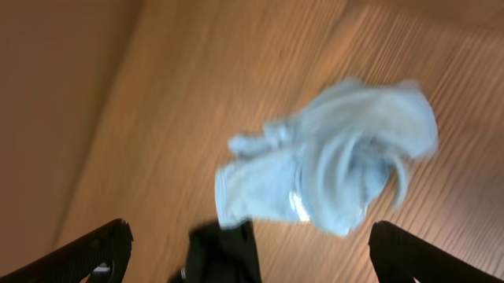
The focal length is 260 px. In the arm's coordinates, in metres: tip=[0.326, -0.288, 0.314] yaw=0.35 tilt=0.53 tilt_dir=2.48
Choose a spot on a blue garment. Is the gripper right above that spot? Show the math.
Blue garment: pixel (307, 173)
Where the gripper would land: (309, 169)
Offset right in the picture ≈ -0.003 m
Offset up in the picture ≈ -0.005 m
Picture right, in the arm's axes = (cos(yaw), sin(yaw)) = (cos(0.35), sin(0.35)) = (0.939, 0.343)
Picture up, in the arm's axes = (-sin(yaw), cos(yaw)) = (-0.343, 0.939)
Move = offset right × picture right + offset up × picture up = -0.003 × (0.939, 0.343) + (-0.005) × (-0.343, 0.939) = (-0.001, -0.006) m
Goal = tip + move = (0.326, -0.288) + (-0.001, -0.006) = (0.325, -0.294) m
Distance to move = √((-0.001)² + (-0.006)²) = 0.006 m
Lined up (within 0.02 m)? 0.006 < 0.02, so yes
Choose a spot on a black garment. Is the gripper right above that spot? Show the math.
Black garment: pixel (223, 260)
Where the gripper would land: (309, 169)
Offset right in the picture ≈ -0.142 m
Offset up in the picture ≈ -0.158 m
Picture right, in the arm's axes = (cos(yaw), sin(yaw)) = (cos(0.35), sin(0.35)) = (0.939, 0.343)
Picture up, in the arm's axes = (-sin(yaw), cos(yaw)) = (-0.343, 0.939)
Move = offset right × picture right + offset up × picture up = -0.142 × (0.939, 0.343) + (-0.158) × (-0.343, 0.939) = (-0.079, -0.197) m
Goal = tip + move = (0.326, -0.288) + (-0.079, -0.197) = (0.247, -0.485) m
Distance to move = √((-0.079)² + (-0.197)²) = 0.212 m
Lined up (within 0.02 m)? 0.212 ≥ 0.02, so no
